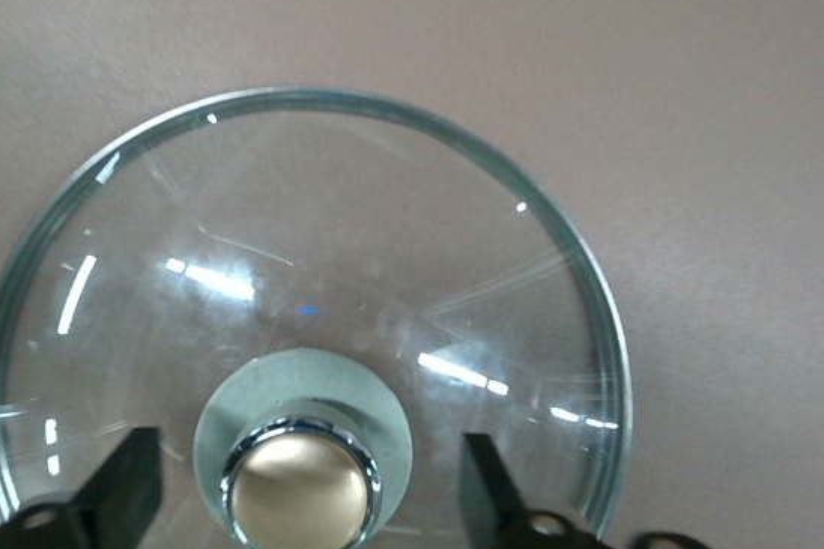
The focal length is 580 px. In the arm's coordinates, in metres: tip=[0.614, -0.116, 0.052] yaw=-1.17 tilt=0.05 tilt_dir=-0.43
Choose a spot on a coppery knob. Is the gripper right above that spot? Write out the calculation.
Coppery knob: at (302, 491)
Spot straight below the gripper: (311, 470)
Gap right in the image ≈ -0.002 m
Gap up in the image ≈ -0.005 m
Image right, in the arm's axes = (cos(yaw), sin(yaw)) = (cos(-1.17), sin(-1.17)) = (0.390, -0.921)
Image up, in the arm's axes = (-sin(yaw), cos(yaw)) = (0.921, 0.390)
Move = gap right · image right + gap up · image up = -0.002 · (0.390, -0.921) + (-0.005) · (0.921, 0.390) = (-0.005, 0.000) m
Goal = tip + move = (0.614, -0.116) + (-0.005, 0.000) = (0.609, -0.116) m
Distance to move = √((-0.005)² + 0.000²) = 0.005 m
Lined up (within 0.02 m)? 0.005 < 0.02, so yes
